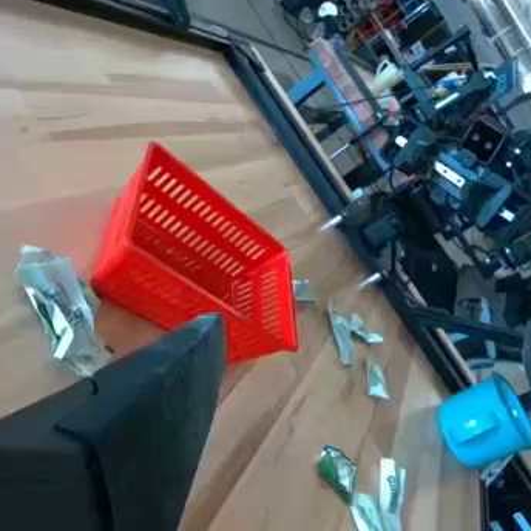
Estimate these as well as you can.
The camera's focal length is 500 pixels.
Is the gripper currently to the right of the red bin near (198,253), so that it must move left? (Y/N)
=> Y
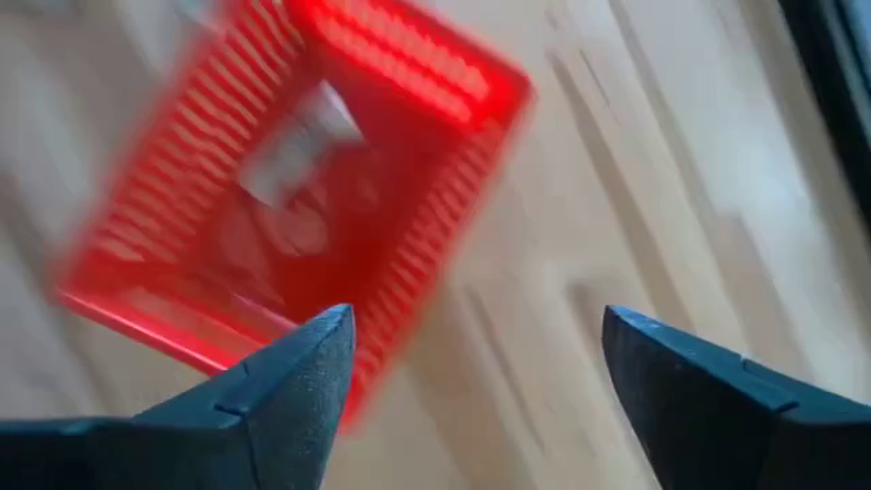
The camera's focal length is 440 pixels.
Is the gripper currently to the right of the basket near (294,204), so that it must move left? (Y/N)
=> Y
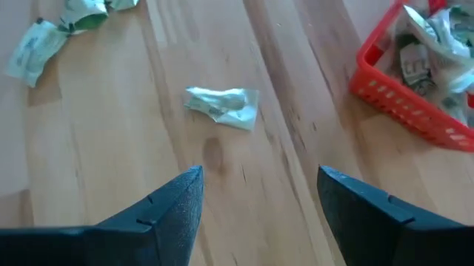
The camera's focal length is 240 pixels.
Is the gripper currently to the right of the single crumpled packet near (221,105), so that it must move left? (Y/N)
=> Y
